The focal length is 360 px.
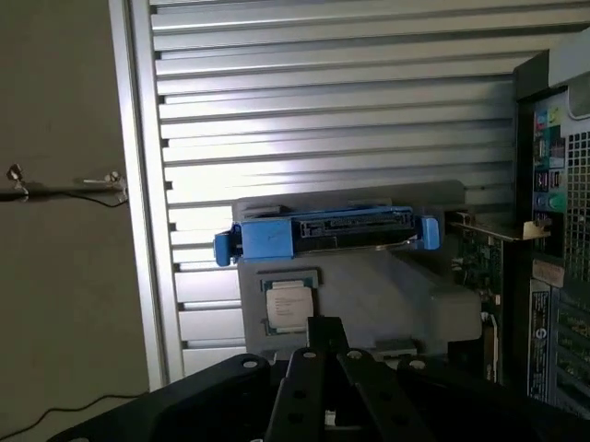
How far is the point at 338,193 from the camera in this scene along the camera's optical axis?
33.4 cm

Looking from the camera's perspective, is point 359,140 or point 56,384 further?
point 56,384

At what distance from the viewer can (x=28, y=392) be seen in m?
1.23

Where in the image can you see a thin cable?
(65, 191)

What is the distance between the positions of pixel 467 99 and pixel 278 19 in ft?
0.60

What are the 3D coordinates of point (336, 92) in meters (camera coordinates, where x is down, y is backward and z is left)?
(-0.120, -0.327, -0.038)

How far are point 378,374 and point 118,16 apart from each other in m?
0.36

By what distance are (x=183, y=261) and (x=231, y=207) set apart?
0.07 meters

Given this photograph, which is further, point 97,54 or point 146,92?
point 97,54

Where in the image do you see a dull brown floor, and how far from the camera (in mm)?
(65, 304), 1188 mm

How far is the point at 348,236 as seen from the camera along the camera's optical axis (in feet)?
0.61

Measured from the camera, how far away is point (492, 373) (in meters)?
0.27

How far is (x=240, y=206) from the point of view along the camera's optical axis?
33.2 cm

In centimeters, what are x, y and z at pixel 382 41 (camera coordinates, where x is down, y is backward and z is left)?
(-16.4, -32.1, -7.8)

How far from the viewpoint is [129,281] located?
1169mm

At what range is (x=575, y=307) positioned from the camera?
0.30 m

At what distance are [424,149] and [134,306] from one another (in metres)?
1.11

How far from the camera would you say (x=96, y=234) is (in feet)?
3.80

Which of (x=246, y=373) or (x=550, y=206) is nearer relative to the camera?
(x=246, y=373)
